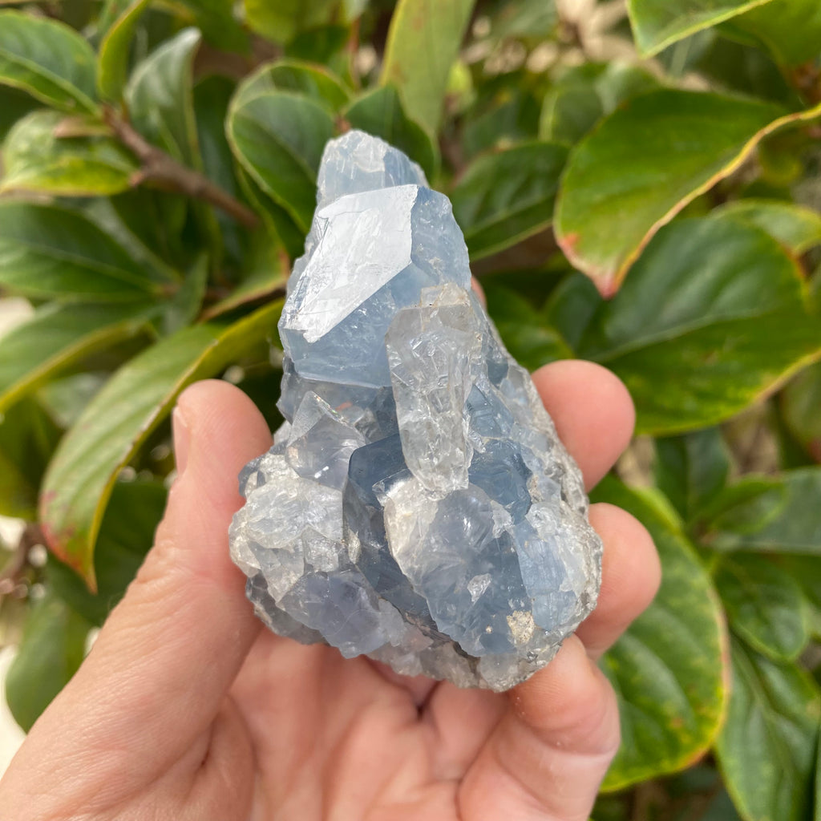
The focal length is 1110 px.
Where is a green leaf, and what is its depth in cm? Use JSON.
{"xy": [665, 657], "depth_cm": 27.3}
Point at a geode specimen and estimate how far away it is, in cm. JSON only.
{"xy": [407, 451], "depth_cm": 20.6}
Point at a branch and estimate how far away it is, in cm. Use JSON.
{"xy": [175, 172], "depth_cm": 29.3}
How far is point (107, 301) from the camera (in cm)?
32.0
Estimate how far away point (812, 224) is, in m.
0.300
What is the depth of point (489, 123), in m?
0.361
